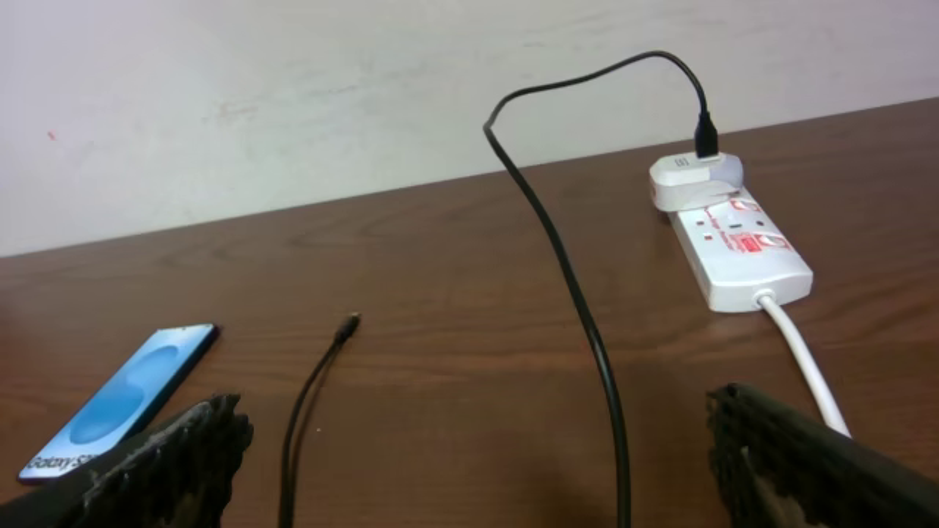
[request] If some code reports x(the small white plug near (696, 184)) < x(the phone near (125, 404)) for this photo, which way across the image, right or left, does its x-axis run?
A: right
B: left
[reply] B
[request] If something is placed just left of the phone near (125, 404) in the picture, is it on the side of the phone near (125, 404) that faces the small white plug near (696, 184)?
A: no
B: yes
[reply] A
